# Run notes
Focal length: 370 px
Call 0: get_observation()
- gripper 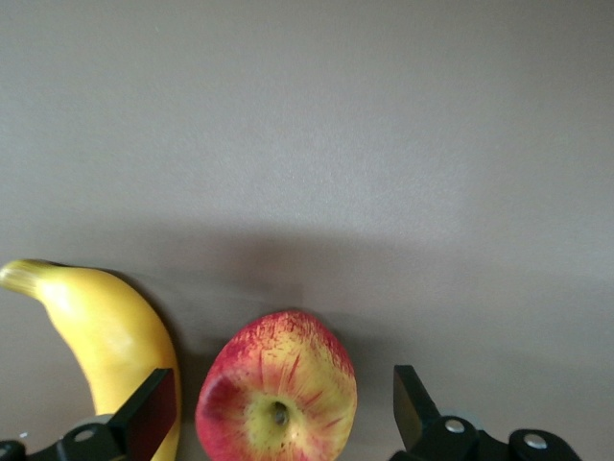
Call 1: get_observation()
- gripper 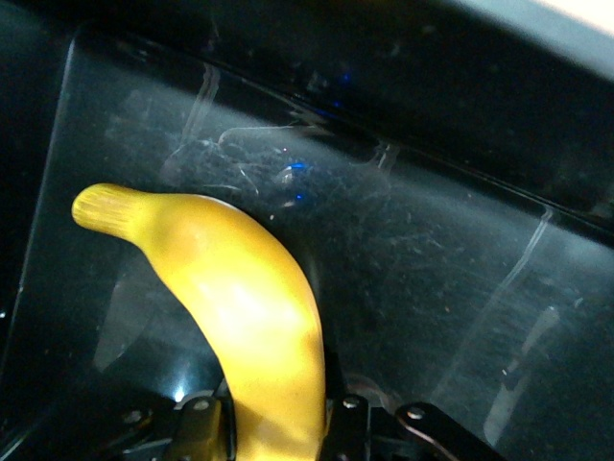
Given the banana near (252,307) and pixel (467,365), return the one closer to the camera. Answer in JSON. {"value": "banana near (252,307)"}
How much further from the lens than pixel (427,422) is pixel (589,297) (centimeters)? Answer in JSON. {"value_cm": 5.0}
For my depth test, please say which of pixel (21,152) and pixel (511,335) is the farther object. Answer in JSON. {"value": "pixel (511,335)"}
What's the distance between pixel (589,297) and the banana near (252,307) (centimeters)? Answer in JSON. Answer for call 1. {"value_cm": 14.1}
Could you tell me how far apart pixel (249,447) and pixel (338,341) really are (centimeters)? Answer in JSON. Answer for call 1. {"value_cm": 5.8}
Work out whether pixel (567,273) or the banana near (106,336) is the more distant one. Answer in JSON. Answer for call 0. {"value": "pixel (567,273)"}
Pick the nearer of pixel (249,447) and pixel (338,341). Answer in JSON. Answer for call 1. {"value": "pixel (249,447)"}
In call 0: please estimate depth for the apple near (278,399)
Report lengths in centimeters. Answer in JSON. {"value_cm": 15.3}
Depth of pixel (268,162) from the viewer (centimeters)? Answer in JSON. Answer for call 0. {"value_cm": 20.0}
